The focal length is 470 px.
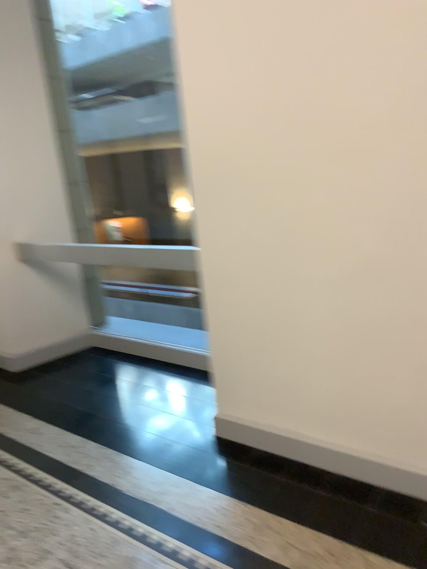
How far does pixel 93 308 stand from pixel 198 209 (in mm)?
2057

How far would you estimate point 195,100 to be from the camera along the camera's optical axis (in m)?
2.05

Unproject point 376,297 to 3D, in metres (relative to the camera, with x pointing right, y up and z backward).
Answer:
(0.62, -0.06, -1.82)

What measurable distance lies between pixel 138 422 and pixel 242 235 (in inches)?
51.0

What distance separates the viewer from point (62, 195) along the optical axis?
367cm

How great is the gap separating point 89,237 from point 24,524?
2466mm

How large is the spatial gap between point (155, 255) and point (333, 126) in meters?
1.34

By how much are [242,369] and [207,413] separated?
54 centimetres

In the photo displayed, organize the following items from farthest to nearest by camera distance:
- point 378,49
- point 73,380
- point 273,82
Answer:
point 73,380
point 273,82
point 378,49

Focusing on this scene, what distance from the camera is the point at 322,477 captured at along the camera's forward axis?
2.08m

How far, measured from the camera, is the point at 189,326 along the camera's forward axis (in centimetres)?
391

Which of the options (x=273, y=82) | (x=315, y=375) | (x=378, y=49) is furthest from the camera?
(x=315, y=375)

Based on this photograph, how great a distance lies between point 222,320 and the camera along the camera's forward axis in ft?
7.55

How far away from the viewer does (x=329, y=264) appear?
1903 mm

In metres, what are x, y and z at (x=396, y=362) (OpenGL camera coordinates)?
(0.71, -0.31, -1.84)

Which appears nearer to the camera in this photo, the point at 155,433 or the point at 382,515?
the point at 382,515

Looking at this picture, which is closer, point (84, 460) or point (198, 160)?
point (198, 160)

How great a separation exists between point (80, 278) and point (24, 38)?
1.78 m

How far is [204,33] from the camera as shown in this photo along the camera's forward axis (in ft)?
6.42

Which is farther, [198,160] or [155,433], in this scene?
[155,433]

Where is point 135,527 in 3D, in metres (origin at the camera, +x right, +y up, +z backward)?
(-0.32, -1.00, -1.93)

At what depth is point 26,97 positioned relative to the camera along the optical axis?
3.41 m

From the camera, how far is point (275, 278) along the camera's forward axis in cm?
207
